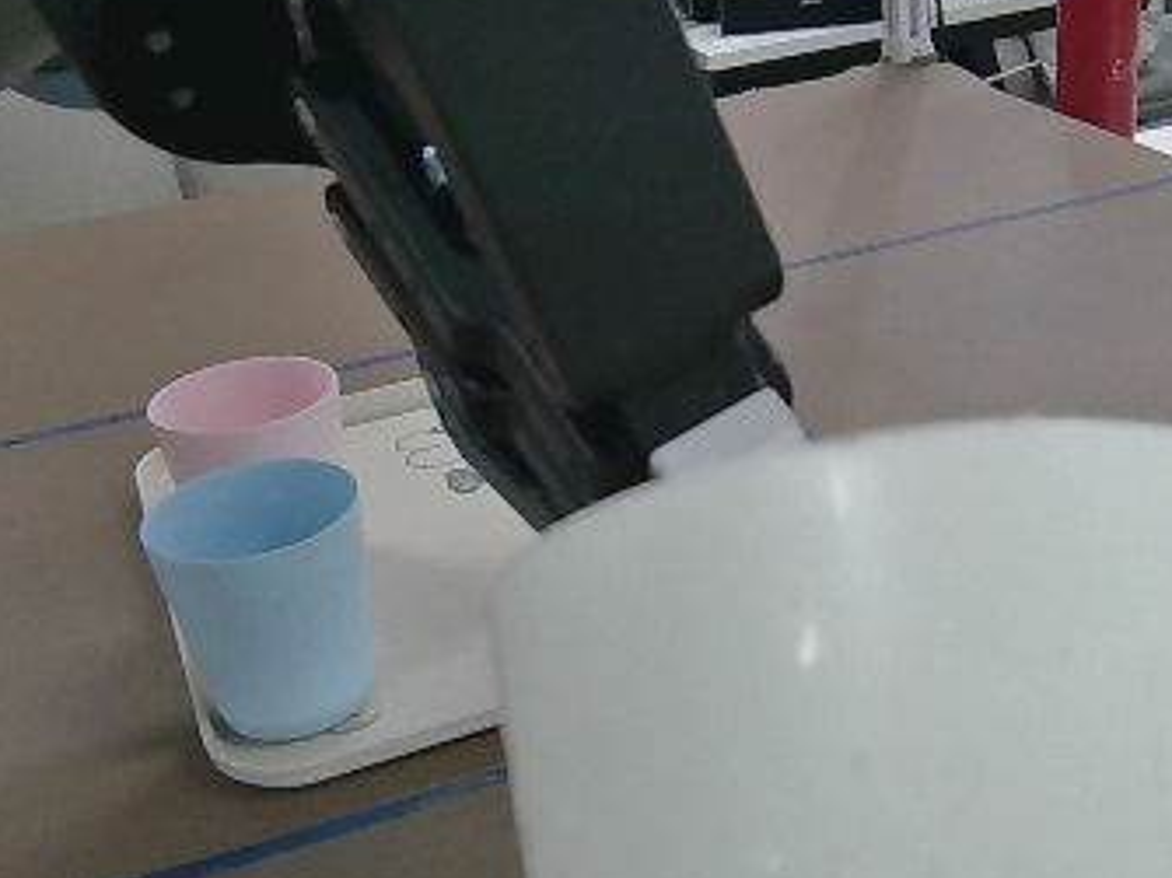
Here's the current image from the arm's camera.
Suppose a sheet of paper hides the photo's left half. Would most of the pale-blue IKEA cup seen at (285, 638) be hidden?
yes
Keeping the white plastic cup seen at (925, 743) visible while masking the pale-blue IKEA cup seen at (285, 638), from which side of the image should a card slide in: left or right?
left
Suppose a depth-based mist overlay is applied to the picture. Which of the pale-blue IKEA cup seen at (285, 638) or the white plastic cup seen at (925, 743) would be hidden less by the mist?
the white plastic cup
